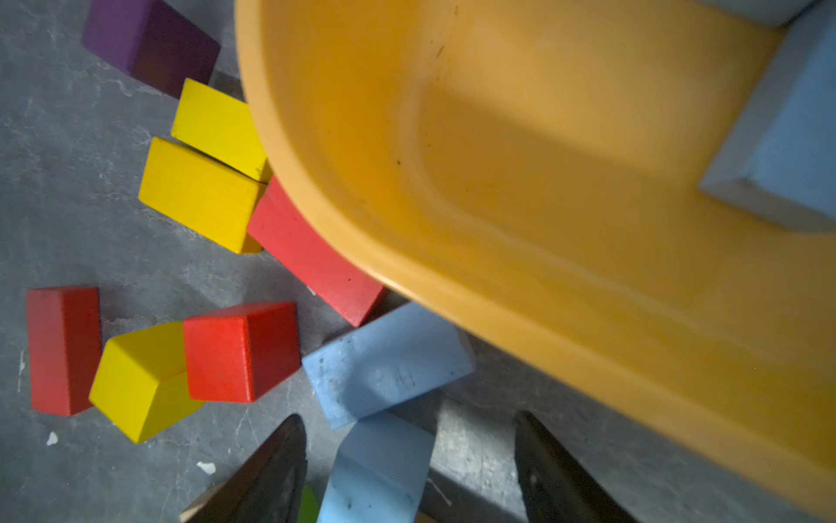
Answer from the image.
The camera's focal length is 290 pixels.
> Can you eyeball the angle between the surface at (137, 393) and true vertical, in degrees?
89 deg
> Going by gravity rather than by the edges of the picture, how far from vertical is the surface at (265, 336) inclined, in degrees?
0 deg
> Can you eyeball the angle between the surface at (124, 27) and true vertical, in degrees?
89 deg
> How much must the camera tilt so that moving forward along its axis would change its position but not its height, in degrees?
77 deg
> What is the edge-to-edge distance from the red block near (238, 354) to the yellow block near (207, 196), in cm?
2 cm
